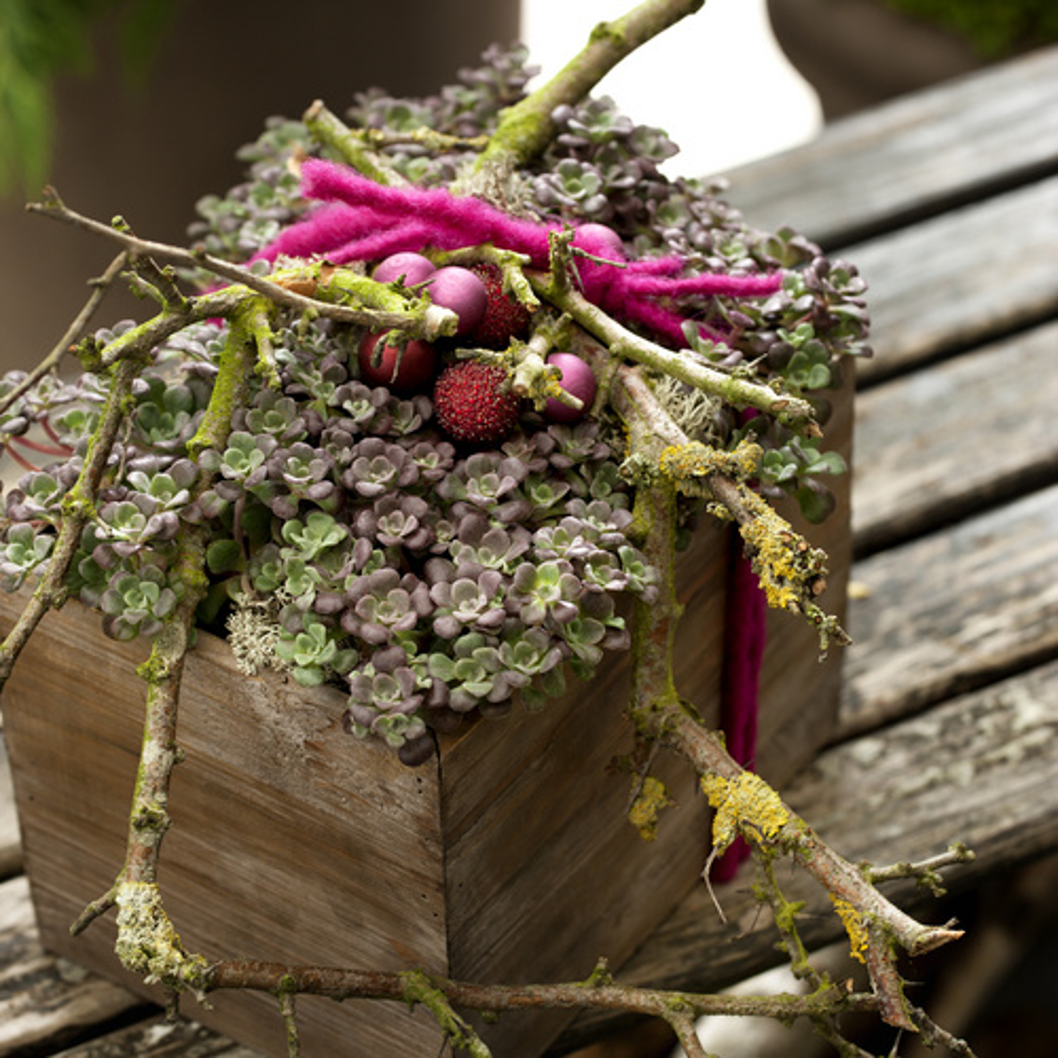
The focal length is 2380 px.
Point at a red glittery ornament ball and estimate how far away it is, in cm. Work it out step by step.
Pixel: (475, 403)
Opposite edges: (445, 371), (506, 434)
Span in the image = √((506 − 445)² + (434 − 371)²) = 88 px
Real span ≈ 2.4 cm
Depth = focal length × real span / span in the image = 2380 × 2.4 / 88 = 64.9 cm
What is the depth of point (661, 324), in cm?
67.9
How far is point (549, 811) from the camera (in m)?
0.645
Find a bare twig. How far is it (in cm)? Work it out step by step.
Pixel: (269, 286)
Opposite edges: (28, 206), (451, 333)
Span in the image = √((451 − 28)² + (333 − 206)²) = 442 px
Real span ≈ 11.3 cm
Depth = focal length × real span / span in the image = 2380 × 11.3 / 442 = 60.8 cm
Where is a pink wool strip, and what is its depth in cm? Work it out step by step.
Pixel: (479, 223)
Opposite edges: (305, 197), (775, 290)
Span in the image = √((775 − 305)² + (290 − 197)²) = 479 px
Real span ≈ 13.6 cm
Depth = focal length × real span / span in the image = 2380 × 13.6 / 479 = 67.6 cm
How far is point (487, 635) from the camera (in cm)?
59.5
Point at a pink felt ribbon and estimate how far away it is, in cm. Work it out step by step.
Pixel: (741, 678)
Opposite edges: (728, 881), (737, 538)
Span in the image = √((737 − 728)² + (881 − 538)²) = 343 px
Real span ≈ 10.3 cm
Depth = focal length × real span / span in the image = 2380 × 10.3 / 343 = 71.5 cm
